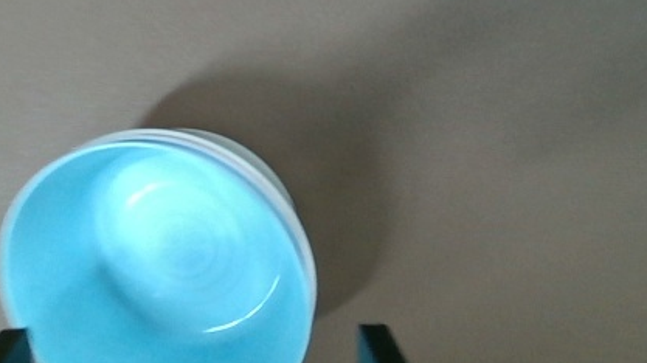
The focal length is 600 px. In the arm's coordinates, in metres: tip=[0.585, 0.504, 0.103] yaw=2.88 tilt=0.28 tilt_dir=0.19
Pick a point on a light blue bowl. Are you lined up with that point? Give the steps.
Light blue bowl: pixel (157, 278)
Where the gripper would land: (252, 232)
Error right in the picture ≈ -0.040 m
Error up in the picture ≈ -0.024 m
Picture right, in the arm's axes = (cos(yaw), sin(yaw)) = (cos(2.88), sin(2.88)) = (-0.966, 0.259)
Picture up, in the arm's axes = (-sin(yaw), cos(yaw)) = (-0.259, -0.966)
Move = error right × picture right + error up × picture up = -0.040 × (-0.966, 0.259) + (-0.024) × (-0.259, -0.966) = (0.045, 0.013) m
New position = tip + move = (0.585, 0.504) + (0.045, 0.013) = (0.630, 0.517) m
Distance to move = √(0.045² + 0.013²) = 0.047 m
Lined up (within 0.02 m)? 0.047 ≥ 0.02, so no
